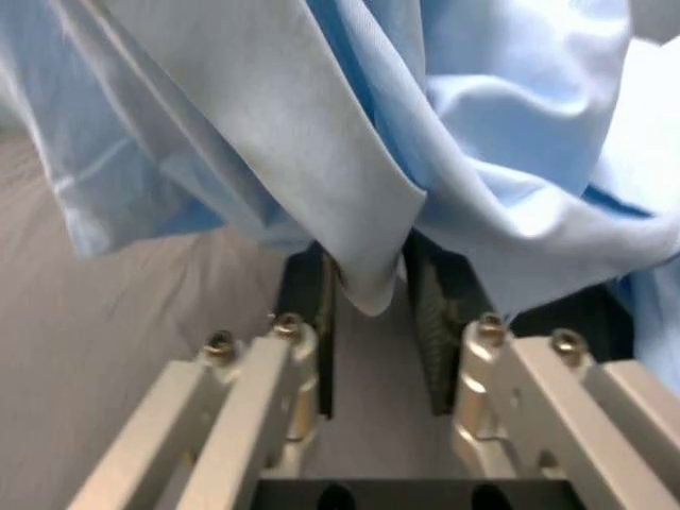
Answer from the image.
Q: 21 inches — is the point at x=192, y=340 closer than that to the camera? Reply YES or NO.
A: YES
